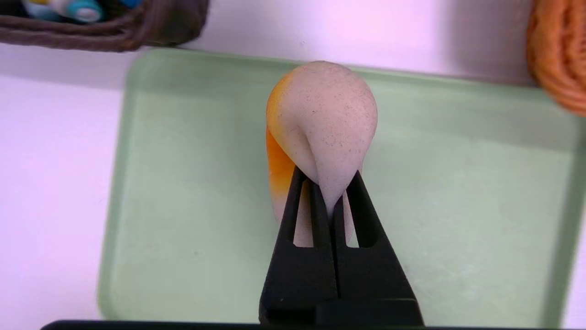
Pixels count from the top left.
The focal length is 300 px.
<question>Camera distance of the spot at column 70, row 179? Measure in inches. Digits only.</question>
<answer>11.9</answer>
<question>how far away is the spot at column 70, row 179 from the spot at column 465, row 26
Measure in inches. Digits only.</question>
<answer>15.5</answer>
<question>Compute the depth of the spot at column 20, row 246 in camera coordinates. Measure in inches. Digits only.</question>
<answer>12.3</answer>
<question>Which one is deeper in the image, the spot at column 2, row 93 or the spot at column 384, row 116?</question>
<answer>spot at column 2, row 93</answer>
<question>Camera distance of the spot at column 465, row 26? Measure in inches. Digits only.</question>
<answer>9.4</answer>
